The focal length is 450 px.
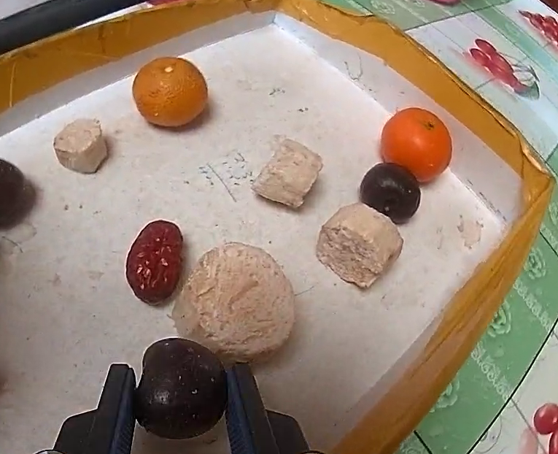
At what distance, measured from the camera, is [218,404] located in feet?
0.355

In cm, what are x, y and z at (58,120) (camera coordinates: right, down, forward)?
(-9.8, -5.1, 18.3)

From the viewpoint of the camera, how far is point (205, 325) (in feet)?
0.408

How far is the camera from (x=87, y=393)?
0.416ft

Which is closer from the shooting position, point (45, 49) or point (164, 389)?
point (164, 389)

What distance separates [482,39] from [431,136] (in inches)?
8.60

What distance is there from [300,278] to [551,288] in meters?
0.142

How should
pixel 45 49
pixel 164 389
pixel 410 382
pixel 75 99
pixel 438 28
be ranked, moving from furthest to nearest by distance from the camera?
pixel 438 28 → pixel 75 99 → pixel 45 49 → pixel 410 382 → pixel 164 389

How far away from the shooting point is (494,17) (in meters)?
0.382

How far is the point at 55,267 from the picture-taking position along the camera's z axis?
0.148 m

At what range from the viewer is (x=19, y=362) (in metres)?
0.126

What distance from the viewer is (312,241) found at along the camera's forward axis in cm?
17.9

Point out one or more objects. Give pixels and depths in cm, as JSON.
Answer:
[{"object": "dark round fruit", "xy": [180, 390], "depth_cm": 10.4}, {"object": "tray", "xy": [463, 319], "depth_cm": 13.9}]

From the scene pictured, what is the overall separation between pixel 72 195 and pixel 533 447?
0.224 meters

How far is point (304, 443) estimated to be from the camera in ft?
0.290

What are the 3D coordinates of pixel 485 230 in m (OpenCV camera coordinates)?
(0.103, 0.000, 0.206)

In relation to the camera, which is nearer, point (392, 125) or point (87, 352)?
point (87, 352)

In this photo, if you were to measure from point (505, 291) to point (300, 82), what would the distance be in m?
0.149
